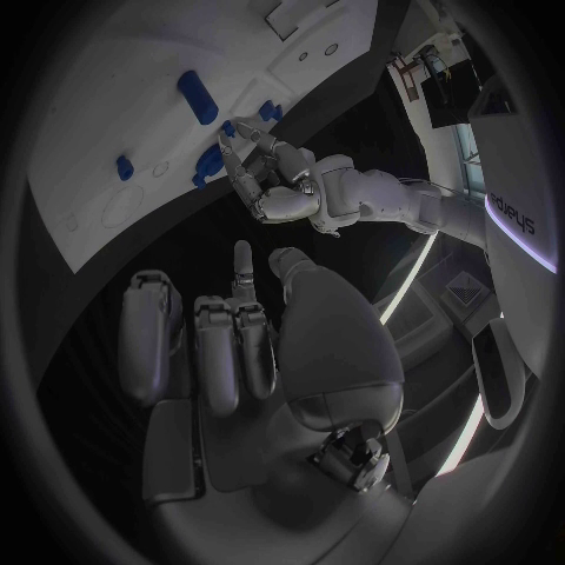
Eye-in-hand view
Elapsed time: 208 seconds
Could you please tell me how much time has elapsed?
208 seconds
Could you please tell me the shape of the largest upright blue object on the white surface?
It is a cylinder.
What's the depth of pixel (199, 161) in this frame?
approx. 210 mm
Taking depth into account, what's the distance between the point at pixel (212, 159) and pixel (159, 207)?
approx. 125 mm
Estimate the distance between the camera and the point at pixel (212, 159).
approx. 218 mm
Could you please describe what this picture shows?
A fisheye view from a robot's wrist shows a grey robotic hand in the foreground, while another robotic hand reaches toward small blue parts on a white surface.
